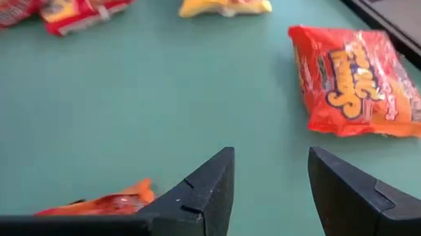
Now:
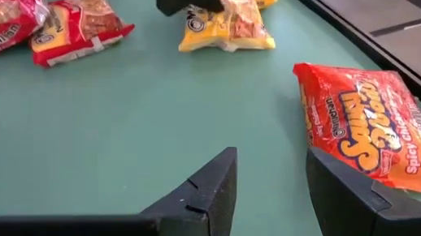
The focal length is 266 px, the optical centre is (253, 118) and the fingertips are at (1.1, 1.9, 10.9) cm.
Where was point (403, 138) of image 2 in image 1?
[384, 90]
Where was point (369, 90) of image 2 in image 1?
[356, 48]
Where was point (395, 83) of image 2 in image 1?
[381, 42]
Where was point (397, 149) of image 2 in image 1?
[377, 99]
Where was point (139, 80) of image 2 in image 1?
[145, 46]
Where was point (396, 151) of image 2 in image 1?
[376, 101]
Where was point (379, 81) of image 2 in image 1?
[367, 40]
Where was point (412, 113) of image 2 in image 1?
[395, 69]
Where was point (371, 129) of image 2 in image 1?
[355, 82]
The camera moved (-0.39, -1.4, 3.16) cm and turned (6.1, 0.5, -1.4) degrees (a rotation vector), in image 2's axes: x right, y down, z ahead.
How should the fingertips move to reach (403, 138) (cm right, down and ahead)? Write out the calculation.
In image 1: (384, 90)
Lens distortion: small
Corrected for the turn = (384, 90) rotated by (-6.1, -0.5, 1.4) degrees = (381, 122)
Shift in x = 381 - 403 = -22 px
Pixels from centre = 381 - 253 = 128 px
Depth = (focal length * move right - pixels from centre * move ahead) / shift = (266 * (-0.39) - 128 * 3.16) / (-22) = (-103.74 - 404.48) / (-22) = -508.22 / (-22) = 23.1 cm
Right of the camera = (x - centre x) * depth / focal length = (403 - 253) * 23.1 / 266 = 13.0 cm
Down from the camera = (y - centre y) * depth / focal length = (138 - 118) * 23.1 / 266 = 1.7 cm
Offset = (right, down, depth) - fingertips = (13.0, 1.7, 23.1) - (1.1, 1.9, 10.9) = (11.9, -0.2, 12.2) cm
If I closed now, would that point be between the fingertips? no
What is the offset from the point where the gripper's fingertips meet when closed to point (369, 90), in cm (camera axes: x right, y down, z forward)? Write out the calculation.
In image 1: (356, 48)
Lens distortion: small
Corrected for the turn = (356, 48) rotated by (-6.1, -0.5, 1.4) degrees = (352, 80)
Shift in x = 352 - 369 = -17 px
Pixels from centre = 352 - 253 = 99 px
Depth = (focal length * move right - pixels from centre * move ahead) / shift = (266 * (-0.39) - 99 * 3.16) / (-17) = (-103.74 - 312.84) / (-17) = -416.58 / (-17) = 24.5 cm
Right of the camera = (x - centre x) * depth / focal length = (369 - 253) * 24.5 / 266 = 10.7 cm
Down from the camera = (y - centre y) * depth / focal length = (90 - 118) * 24.5 / 266 = -2.6 cm
Offset = (right, down, depth) - fingertips = (10.7, -2.6, 24.5) - (1.1, 1.9, 10.9) = (9.6, -4.5, 13.6) cm
If I closed now, would that point be between the fingertips? no
